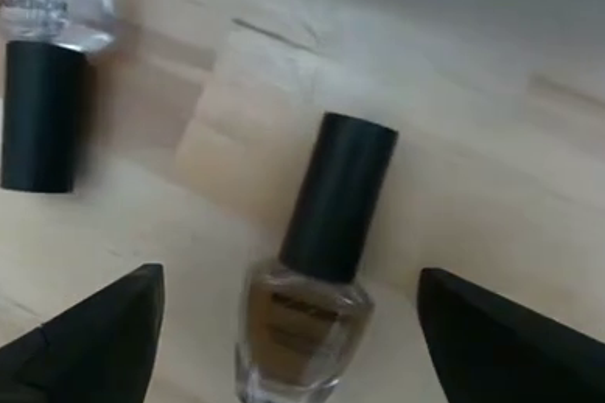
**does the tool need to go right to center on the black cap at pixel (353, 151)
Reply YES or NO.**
YES

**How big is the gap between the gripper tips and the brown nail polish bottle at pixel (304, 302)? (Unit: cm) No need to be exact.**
1 cm

